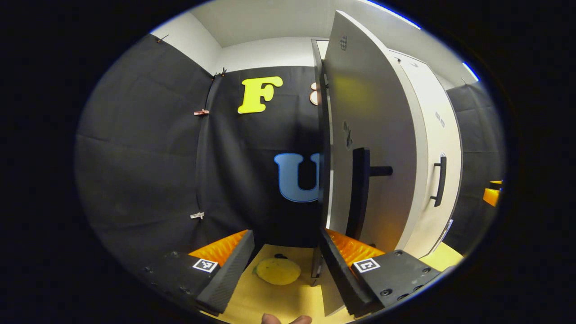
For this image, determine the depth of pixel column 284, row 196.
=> approx. 86.9 cm
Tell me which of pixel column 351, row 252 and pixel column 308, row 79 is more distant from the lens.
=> pixel column 308, row 79
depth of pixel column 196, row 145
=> approx. 76.2 cm
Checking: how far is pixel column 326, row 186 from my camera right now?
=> approx. 35.6 cm
